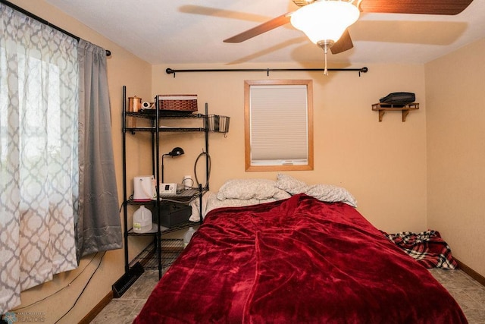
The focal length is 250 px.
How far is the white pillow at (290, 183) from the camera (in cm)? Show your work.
Endpoints: (276, 177), (306, 190)
Real size ≈ 37.1 cm
Apparent size = √((306 − 276)² + (190 − 177)²) = 33 px
Depth = focal length × real size / apparent size = 250 × 37.1 / 33 = 281.1 cm
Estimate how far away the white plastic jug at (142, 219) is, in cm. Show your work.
Endpoints: (142, 205), (142, 233)
Real size ≈ 27.8 cm
Apparent size = 233 − 205 = 28 px
Depth = focal length × real size / apparent size = 250 × 27.8 / 28 = 248.2 cm
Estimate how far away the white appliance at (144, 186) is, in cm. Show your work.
Endpoints: (144, 176), (144, 200)
Real size ≈ 24.1 cm
Apparent size = 200 − 176 = 24 px
Depth = focal length × real size / apparent size = 250 × 24.1 / 24 = 251.0 cm
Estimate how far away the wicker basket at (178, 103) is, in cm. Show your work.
Endpoints: (158, 103), (197, 103)
Real size ≈ 40.6 cm
Apparent size = 197 − 158 = 39 px
Depth = focal length × real size / apparent size = 250 × 40.6 / 39 = 260.3 cm
